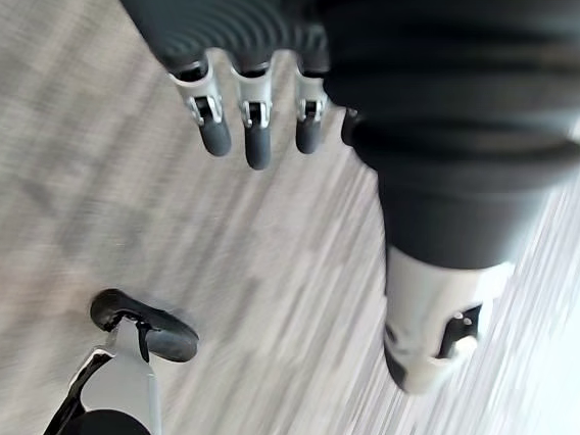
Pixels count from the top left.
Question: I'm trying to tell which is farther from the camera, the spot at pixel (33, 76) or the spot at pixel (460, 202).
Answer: The spot at pixel (33, 76).

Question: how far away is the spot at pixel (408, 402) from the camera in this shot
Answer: 1.043 m.

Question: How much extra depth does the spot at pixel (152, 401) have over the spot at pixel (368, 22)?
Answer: 0.288 m.

